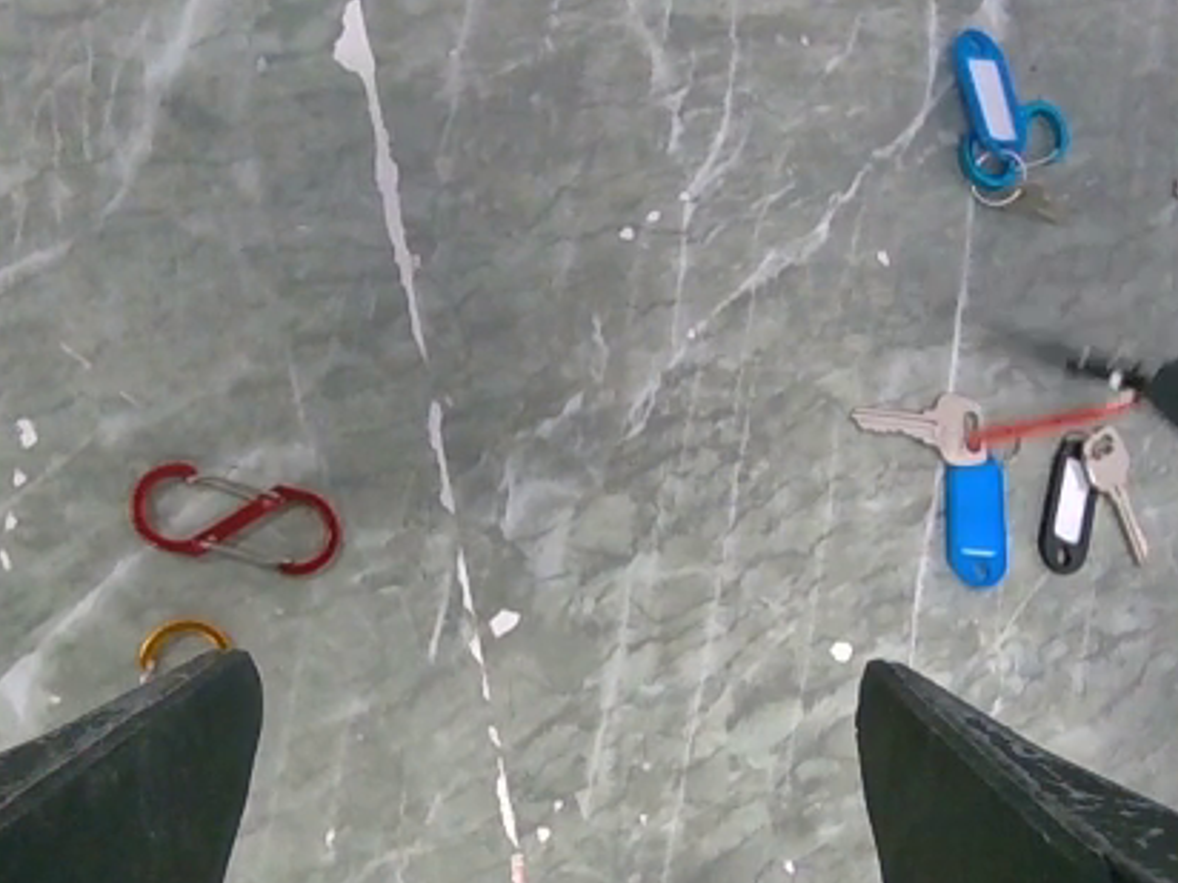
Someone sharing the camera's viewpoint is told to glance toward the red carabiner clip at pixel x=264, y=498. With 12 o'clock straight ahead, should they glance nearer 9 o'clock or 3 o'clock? 9 o'clock
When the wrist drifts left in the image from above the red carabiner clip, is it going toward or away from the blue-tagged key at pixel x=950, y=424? Away from
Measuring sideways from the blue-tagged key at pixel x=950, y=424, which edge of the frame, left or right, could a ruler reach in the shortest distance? Right
